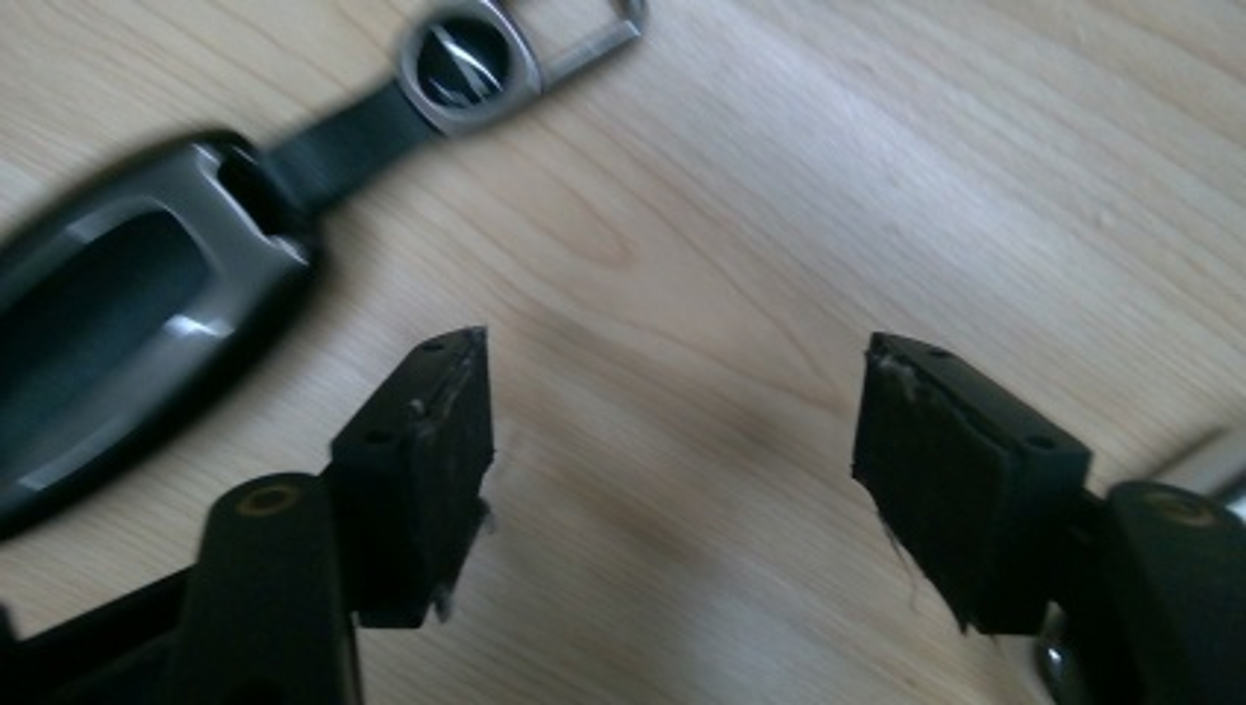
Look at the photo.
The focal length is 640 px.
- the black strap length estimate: 1.0 inches.
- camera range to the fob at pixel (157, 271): 4.0 inches.
